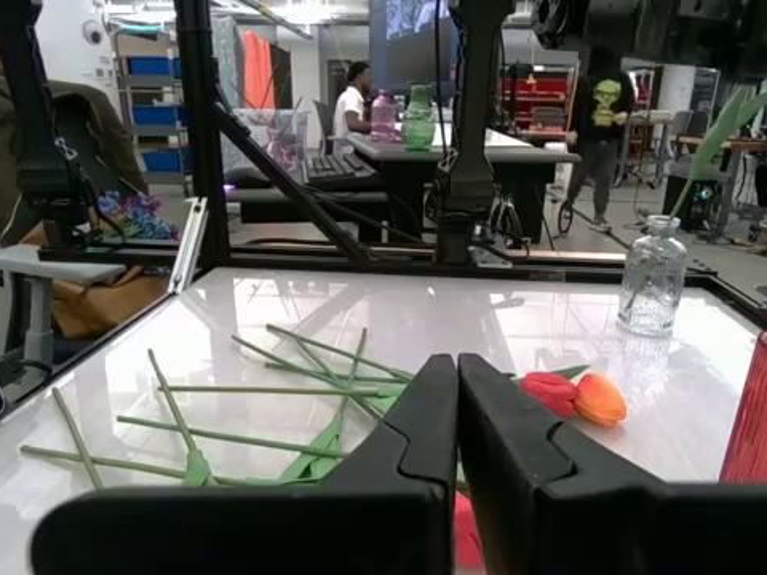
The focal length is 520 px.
Operator: Work out how much the end effector should move sideways and vertically to point at the green stem located at (x=210, y=433). [centimeters] Return JSON. Use signs: + is right and up.
Robot: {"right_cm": -15.9, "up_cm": -18.4}
Operator: how far do the fingers have to go forward to get to the green stem located at (x=210, y=433)
[centimeters] Return JSON.
Robot: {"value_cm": 22.7}
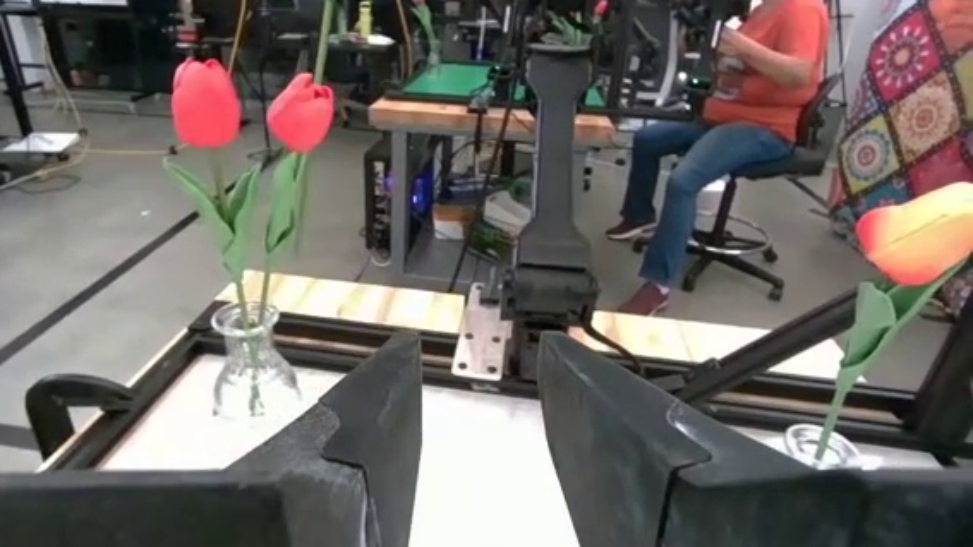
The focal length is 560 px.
Operator: how far do the fingers have to go forward to get to the orange tulip located at (x=917, y=232)
[centimeters] Return JSON.
Robot: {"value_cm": 11.0}
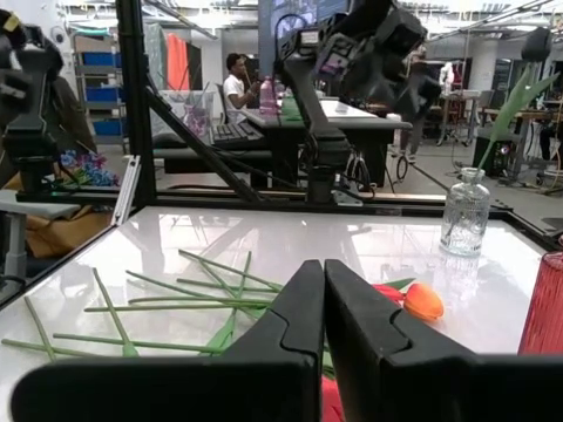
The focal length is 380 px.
Operator: how far do the fingers have to go forward to get to the green stem located at (x=168, y=346)
[centimeters] Return JSON.
Robot: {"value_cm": 20.2}
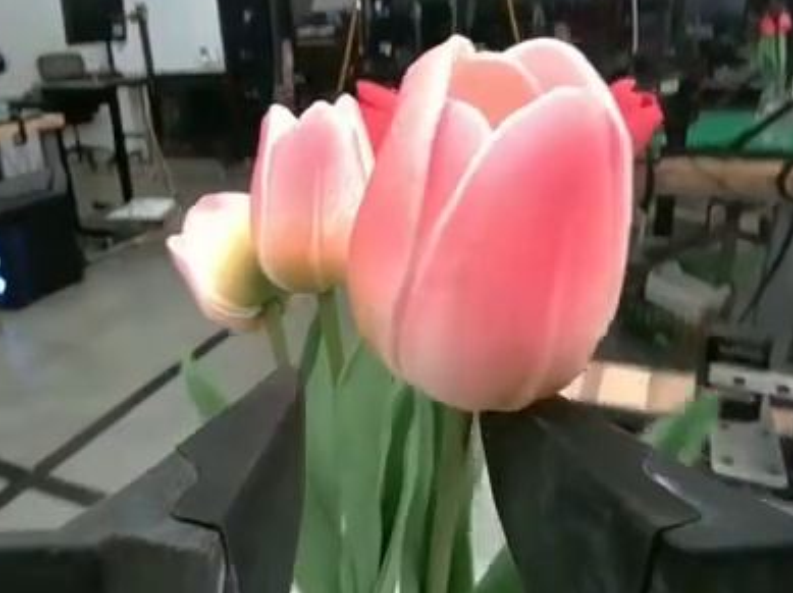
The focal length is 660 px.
Operator: how far do the fingers have to go forward to get to the green stem located at (x=274, y=312)
[centimeters] Return JSON.
Robot: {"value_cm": 8.0}
